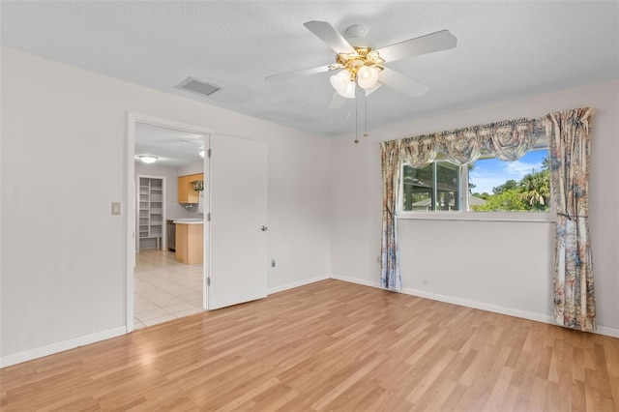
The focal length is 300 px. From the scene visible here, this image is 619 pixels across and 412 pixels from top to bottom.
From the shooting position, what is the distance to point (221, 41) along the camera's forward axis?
7.21 ft

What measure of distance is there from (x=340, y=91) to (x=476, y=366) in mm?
2364

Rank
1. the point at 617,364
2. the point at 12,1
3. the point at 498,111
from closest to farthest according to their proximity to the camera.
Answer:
the point at 12,1 < the point at 617,364 < the point at 498,111

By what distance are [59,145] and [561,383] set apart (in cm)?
436

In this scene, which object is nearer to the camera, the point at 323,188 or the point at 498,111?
the point at 498,111

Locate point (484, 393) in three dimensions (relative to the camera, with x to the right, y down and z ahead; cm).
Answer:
(118, 126, 199)

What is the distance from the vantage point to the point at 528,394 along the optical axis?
6.51ft

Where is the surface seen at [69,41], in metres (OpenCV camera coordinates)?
(-1.79, -1.23, 2.20)

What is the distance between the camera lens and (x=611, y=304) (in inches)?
112

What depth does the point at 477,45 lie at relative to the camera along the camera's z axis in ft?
7.36

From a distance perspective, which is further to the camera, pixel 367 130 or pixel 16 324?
pixel 367 130

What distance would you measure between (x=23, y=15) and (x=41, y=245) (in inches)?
66.6

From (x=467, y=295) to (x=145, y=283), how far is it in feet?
15.5

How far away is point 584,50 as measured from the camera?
2.30 metres

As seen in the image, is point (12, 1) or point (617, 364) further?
point (617, 364)

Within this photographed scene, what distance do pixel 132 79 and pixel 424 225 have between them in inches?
152

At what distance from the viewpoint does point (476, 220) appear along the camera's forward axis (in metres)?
3.66

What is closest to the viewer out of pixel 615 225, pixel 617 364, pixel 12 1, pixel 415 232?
pixel 12 1

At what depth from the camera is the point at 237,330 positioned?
9.80ft

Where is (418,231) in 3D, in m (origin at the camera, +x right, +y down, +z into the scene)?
(1.54, 0.36, 4.17)

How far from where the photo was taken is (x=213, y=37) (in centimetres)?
215

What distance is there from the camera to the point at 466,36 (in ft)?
6.96

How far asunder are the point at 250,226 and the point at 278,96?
5.52 ft
